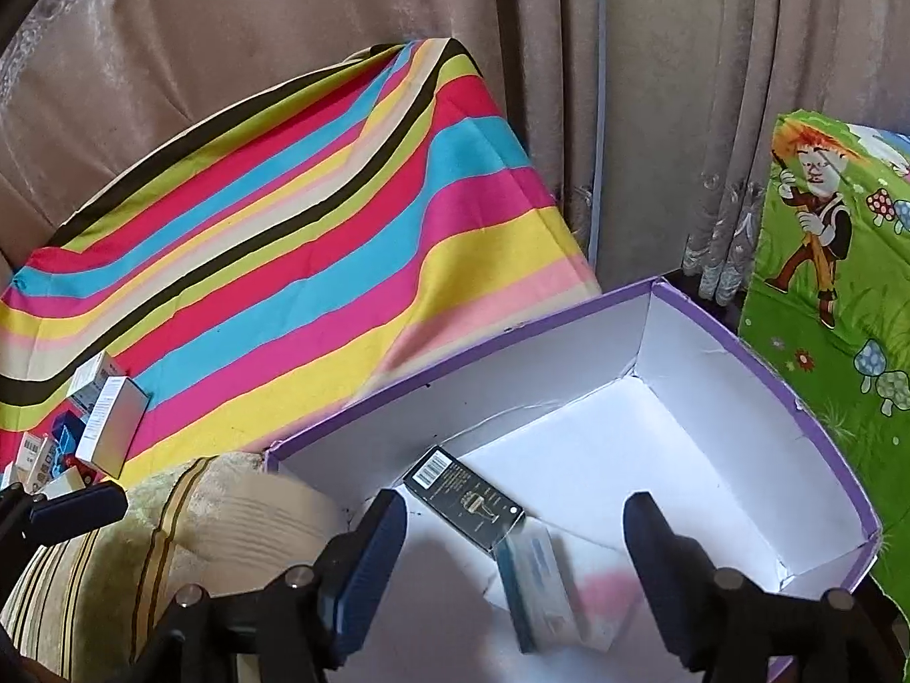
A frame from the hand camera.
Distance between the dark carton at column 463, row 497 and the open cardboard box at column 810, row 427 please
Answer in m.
Roughly 0.227 m.

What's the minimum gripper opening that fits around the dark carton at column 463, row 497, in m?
Something like 0.038 m.

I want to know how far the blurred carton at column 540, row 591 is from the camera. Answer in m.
Around 0.234 m.

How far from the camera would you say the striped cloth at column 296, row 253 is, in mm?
The depth is 343 mm.

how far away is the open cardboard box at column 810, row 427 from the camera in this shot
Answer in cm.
20.0 cm, roughly.

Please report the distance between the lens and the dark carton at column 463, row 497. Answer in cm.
Close to 26.6 cm.

